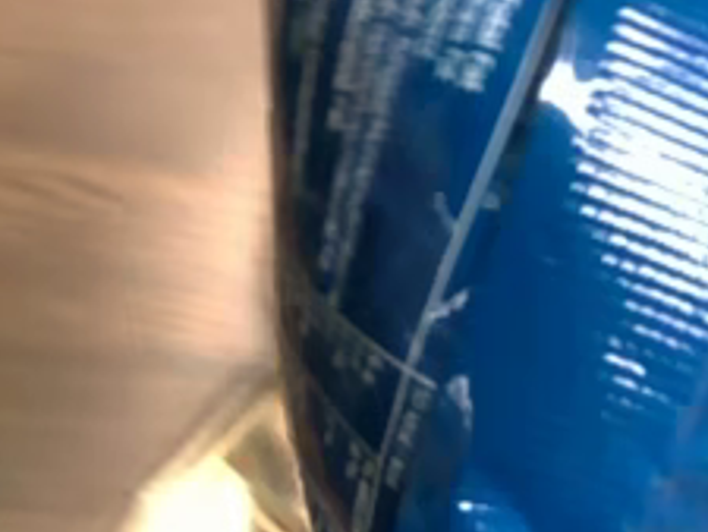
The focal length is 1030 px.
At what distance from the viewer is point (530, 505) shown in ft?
0.22

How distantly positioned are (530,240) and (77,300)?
0.35 m

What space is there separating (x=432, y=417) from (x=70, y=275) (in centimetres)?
34.9

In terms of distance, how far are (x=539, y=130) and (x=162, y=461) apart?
0.36 m

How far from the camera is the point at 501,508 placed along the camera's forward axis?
0.07 metres

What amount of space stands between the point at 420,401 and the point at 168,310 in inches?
13.62

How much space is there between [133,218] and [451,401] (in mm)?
348

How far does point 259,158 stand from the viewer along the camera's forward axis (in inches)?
16.18

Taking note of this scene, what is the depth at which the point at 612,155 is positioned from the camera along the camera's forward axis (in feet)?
0.20

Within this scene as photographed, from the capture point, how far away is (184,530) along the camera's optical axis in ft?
1.34

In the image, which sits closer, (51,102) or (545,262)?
(545,262)

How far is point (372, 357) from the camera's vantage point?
0.229 feet

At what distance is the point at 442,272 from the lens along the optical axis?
0.07 metres

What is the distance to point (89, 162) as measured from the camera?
398mm

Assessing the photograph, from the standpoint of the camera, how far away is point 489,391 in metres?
0.07

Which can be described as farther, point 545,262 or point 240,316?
point 240,316

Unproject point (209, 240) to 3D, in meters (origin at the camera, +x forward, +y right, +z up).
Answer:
(0.407, -0.056, 0.010)

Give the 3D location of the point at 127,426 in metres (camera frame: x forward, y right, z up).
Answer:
(0.404, -0.086, -0.061)

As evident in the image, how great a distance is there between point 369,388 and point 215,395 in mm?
347

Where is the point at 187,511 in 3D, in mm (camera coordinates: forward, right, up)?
(408, -64, -95)
